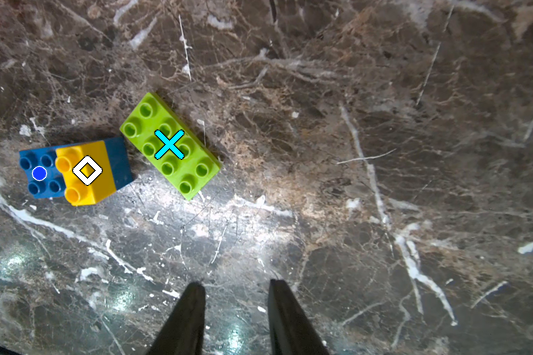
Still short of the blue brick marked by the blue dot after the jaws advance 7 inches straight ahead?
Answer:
No.
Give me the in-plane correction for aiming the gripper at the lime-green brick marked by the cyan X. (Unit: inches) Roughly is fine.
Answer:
2 inches left and 1 inch up.
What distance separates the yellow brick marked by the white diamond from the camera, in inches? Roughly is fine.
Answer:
Approx. 5 inches.
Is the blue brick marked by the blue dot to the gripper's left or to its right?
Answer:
Left.
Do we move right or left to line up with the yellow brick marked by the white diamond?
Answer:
Left.
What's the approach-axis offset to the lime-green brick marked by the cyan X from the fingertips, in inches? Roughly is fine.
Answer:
Approx. 3 inches.
